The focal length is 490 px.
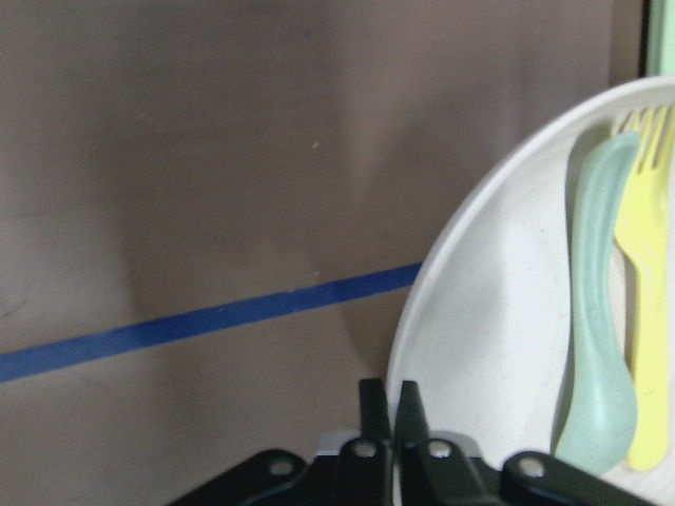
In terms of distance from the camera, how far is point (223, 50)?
173 millimetres

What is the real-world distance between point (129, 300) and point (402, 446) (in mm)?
111

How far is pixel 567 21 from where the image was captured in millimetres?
221

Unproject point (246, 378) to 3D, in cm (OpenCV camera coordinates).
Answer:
(-4.0, 5.1, 19.7)

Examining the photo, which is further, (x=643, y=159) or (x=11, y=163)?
(x=643, y=159)

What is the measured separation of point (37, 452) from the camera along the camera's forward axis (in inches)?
6.84

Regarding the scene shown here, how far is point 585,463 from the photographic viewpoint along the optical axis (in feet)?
0.68

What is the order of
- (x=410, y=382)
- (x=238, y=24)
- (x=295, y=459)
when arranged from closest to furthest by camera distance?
(x=295, y=459) < (x=410, y=382) < (x=238, y=24)

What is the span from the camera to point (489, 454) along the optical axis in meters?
0.20

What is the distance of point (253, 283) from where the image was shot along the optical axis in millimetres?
191

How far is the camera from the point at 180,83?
0.558ft

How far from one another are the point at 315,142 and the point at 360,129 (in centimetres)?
1.9

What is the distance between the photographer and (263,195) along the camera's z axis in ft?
0.61

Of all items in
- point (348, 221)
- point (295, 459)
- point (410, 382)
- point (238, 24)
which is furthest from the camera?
point (348, 221)

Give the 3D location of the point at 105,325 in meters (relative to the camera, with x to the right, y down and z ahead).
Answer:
(-0.085, 0.026, 0.175)

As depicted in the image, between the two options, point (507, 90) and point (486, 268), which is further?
point (507, 90)

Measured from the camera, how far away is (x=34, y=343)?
0.17 meters

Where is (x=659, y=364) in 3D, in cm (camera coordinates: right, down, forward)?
(13.9, 4.9, 21.7)

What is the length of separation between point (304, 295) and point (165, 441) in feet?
0.25

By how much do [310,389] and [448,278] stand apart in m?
0.08

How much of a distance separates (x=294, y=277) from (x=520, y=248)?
0.09m

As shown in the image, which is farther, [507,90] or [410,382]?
[507,90]

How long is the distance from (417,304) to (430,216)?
6.8 cm
